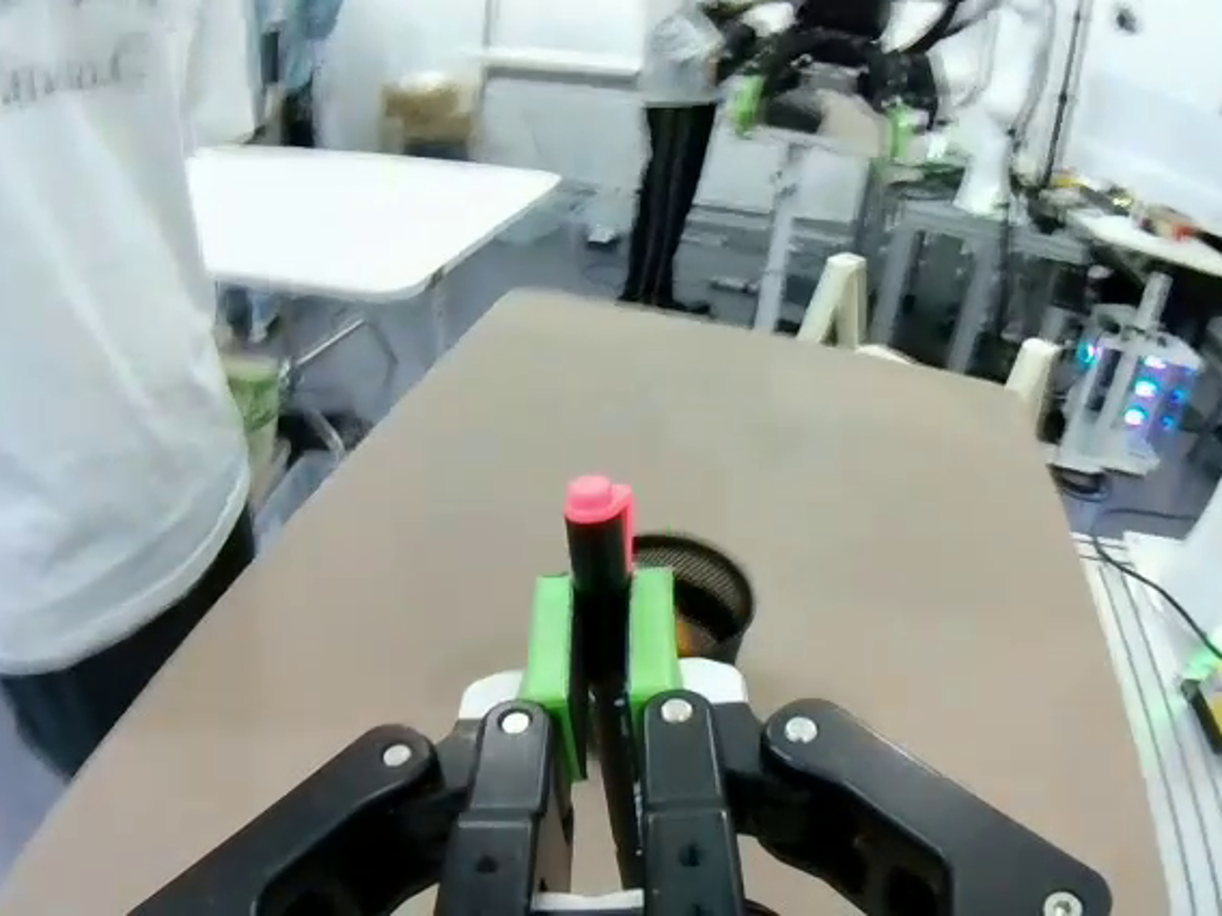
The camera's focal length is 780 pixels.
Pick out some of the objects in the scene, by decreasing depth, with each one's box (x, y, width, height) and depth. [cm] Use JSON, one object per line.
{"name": "cardboard box", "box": [381, 75, 95, 80], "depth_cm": 359.6}
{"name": "beige chair", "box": [797, 252, 263, 181], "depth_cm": 130.3}
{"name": "white folding table", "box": [188, 147, 370, 239], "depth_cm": 105.8}
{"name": "black mesh pen holder", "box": [634, 535, 120, 129], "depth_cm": 39.5}

